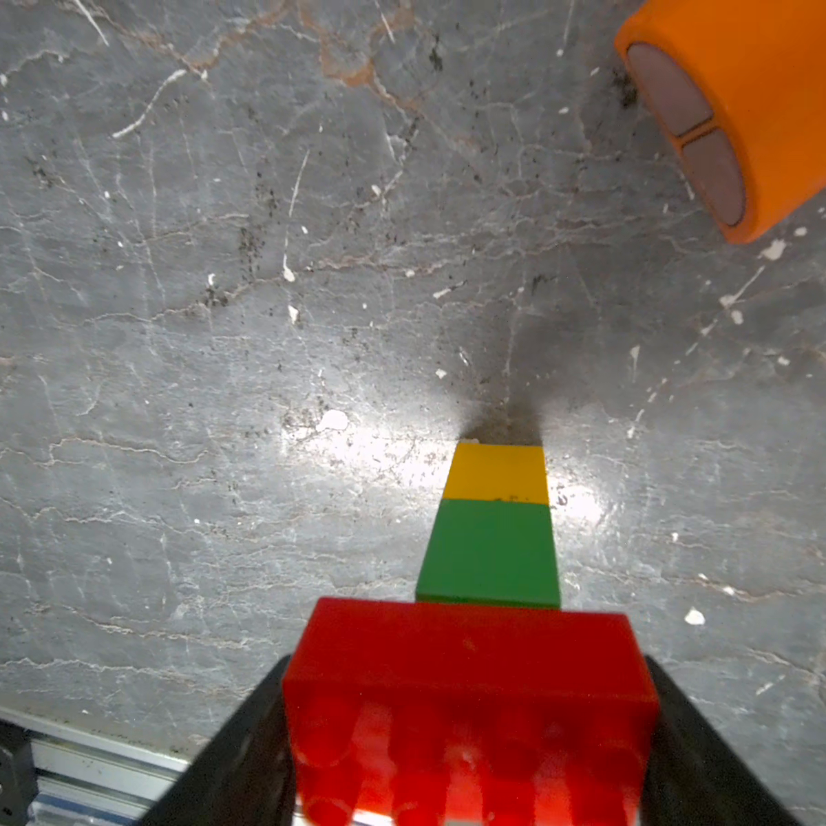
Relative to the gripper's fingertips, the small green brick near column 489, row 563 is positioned 3mm to the right, 9mm up and 21mm forward.
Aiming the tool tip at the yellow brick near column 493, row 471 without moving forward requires 6mm to the right and 6mm up.
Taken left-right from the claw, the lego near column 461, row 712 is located 2mm to the left.
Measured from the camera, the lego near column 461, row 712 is 78mm away.
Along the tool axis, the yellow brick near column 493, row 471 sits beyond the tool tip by 63mm.
